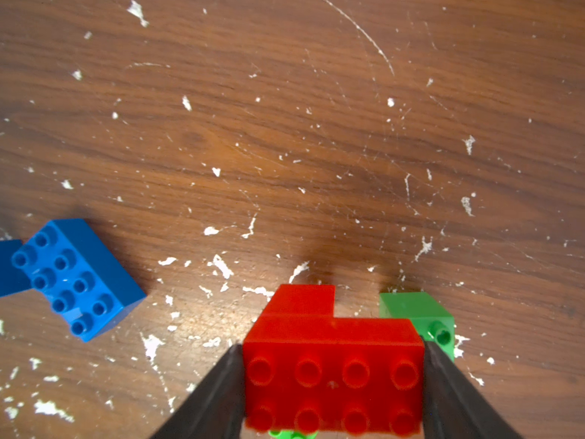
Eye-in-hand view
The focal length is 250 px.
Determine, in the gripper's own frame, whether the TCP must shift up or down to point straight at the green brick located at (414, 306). down
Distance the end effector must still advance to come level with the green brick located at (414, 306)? 4.7 cm
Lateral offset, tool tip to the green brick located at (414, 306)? right by 5.1 cm
